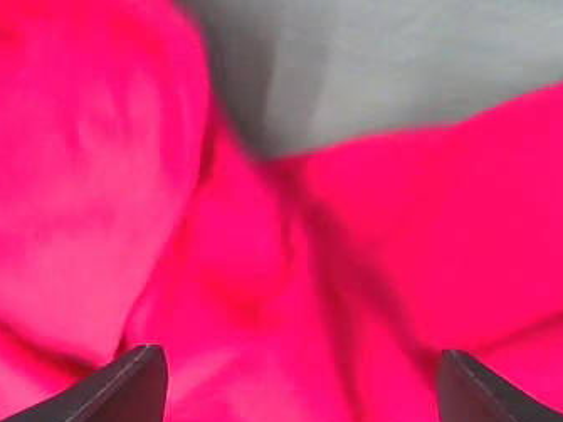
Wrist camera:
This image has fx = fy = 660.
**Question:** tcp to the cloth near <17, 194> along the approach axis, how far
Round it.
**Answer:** Approximately 5 in.

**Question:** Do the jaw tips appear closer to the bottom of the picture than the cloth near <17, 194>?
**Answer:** Yes.

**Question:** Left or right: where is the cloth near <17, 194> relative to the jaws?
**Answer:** Left!

